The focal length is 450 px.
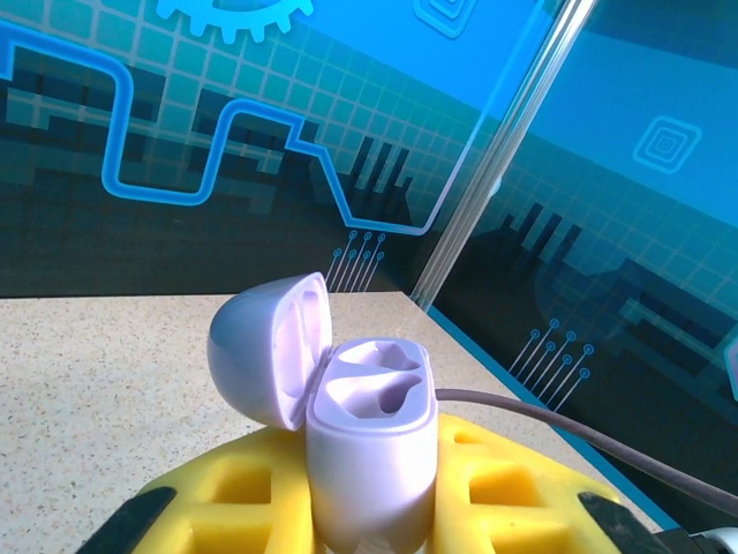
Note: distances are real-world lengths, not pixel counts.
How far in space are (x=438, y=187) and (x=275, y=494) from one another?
853 millimetres

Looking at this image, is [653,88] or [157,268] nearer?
[157,268]

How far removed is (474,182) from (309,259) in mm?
385

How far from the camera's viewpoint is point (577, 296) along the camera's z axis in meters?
0.796

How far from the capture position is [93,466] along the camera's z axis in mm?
390

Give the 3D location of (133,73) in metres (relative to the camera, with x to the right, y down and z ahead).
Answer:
(-0.251, -0.216, 0.474)

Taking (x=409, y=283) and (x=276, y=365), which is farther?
(x=409, y=283)

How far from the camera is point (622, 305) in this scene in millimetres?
743

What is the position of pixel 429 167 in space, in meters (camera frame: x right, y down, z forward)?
(0.112, -0.200, 0.829)

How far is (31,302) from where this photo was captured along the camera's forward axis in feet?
1.718

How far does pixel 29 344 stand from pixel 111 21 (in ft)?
1.127

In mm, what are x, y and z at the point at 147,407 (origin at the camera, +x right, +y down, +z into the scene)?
(-232, 137, 465)

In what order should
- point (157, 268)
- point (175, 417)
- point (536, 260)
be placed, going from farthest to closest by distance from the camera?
point (536, 260) > point (157, 268) > point (175, 417)

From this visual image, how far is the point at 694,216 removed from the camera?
2.203 feet

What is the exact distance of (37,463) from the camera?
37.4 centimetres

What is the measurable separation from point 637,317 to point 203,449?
67.3 centimetres

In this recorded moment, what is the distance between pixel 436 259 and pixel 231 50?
60.3 centimetres

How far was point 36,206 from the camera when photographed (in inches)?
19.12

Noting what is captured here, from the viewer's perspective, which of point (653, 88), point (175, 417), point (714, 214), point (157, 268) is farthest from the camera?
point (653, 88)

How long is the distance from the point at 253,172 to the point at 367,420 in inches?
23.79

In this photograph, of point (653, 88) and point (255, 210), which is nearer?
point (255, 210)

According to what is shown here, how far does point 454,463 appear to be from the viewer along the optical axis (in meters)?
0.068

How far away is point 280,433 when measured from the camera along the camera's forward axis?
7.6 centimetres
